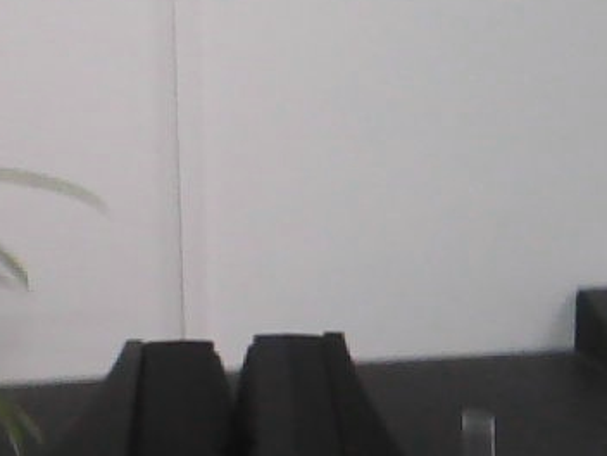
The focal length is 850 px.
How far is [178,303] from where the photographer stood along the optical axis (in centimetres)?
90.5

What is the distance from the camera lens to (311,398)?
0.102 meters

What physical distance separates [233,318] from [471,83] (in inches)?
14.22

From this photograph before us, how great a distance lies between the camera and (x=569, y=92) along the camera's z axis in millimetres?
958

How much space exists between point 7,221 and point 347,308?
1.233ft

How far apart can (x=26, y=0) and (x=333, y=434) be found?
808 mm

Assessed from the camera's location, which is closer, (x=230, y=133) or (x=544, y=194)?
(x=230, y=133)

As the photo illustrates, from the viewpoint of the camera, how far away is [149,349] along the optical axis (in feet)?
0.374

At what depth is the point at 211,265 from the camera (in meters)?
0.906

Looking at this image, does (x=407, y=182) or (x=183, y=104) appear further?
(x=407, y=182)

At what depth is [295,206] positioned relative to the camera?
3.001ft

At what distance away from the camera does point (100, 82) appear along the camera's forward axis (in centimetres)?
84.4

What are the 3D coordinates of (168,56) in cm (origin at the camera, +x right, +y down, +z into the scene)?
(-13.7, -17.5, 85.4)

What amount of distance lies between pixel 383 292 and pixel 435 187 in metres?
0.129

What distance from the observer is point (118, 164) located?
2.834 ft

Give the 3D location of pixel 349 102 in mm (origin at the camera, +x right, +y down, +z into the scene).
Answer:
(49, -133, 906)

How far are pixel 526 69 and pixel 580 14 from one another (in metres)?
0.082

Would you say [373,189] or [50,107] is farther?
[373,189]

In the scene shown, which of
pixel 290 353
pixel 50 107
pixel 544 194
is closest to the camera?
pixel 290 353

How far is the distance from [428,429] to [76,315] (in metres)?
0.373

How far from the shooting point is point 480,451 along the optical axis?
42.9cm

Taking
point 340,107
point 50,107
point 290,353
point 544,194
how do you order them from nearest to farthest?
point 290,353 < point 50,107 < point 340,107 < point 544,194

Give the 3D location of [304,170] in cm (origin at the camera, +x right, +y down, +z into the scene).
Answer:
(0.2, -6.2, 90.9)
